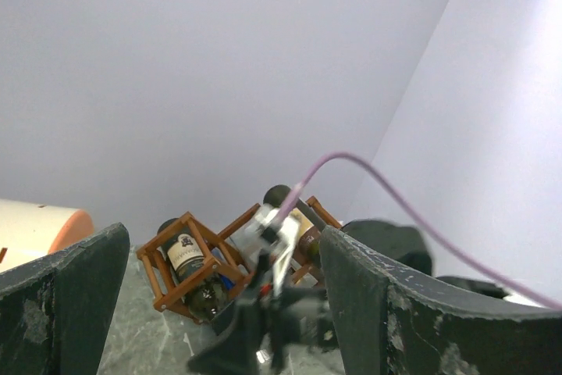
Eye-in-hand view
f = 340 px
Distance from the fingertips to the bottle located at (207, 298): 43.8 cm.
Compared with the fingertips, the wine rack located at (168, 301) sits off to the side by 10.5 cm to the left.
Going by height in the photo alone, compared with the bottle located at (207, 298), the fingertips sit higher.
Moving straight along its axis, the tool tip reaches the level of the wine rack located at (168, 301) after 12.0 cm.
